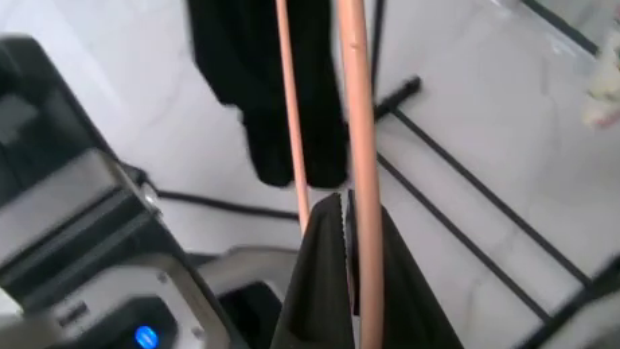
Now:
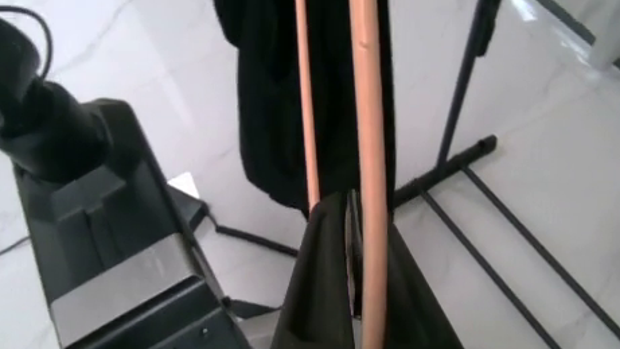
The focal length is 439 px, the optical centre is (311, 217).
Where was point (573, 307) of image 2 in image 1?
[502, 226]
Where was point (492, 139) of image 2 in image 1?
[417, 80]
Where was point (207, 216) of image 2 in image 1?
[146, 182]
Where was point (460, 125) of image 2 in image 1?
[384, 66]
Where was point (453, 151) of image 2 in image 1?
[381, 94]
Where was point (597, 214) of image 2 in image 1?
[517, 140]
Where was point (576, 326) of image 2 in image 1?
[505, 243]
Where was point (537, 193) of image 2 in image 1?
[462, 127]
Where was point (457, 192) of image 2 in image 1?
[389, 133]
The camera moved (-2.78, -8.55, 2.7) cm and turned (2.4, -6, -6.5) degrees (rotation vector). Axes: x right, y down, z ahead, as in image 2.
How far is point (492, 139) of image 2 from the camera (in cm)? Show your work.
Match in image 1: (417, 80)
Lens distortion: small
With the camera's turn undone = (417, 80) rotated by (-2.4, 6, 6.5) degrees = (480, 111)
Disparity in y = 111 - 139 = -28 px
Pixels from centre = 111 - 217 = -106 px
Depth = (focal length * move down - pixels from centre * move ahead) / disparity = (439 * (-8.55) - (-106) * 2.7) / (-28) = (-3753.45 - (-286.2)) / (-28) = -3467.25 / (-28) = 123.8 cm
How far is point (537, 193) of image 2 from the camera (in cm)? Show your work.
Match in image 1: (462, 127)
Lens distortion: small
With the camera's turn undone = (462, 127) rotated by (-2.4, 6, 6.5) degrees = (523, 163)
Disparity in y = 163 - 193 = -30 px
Pixels from centre = 163 - 217 = -54 px
Depth = (focal length * move down - pixels from centre * move ahead) / disparity = (439 * (-8.55) - (-54) * 2.7) / (-30) = (-3753.45 - (-145.8)) / (-30) = -3607.65 / (-30) = 120.3 cm
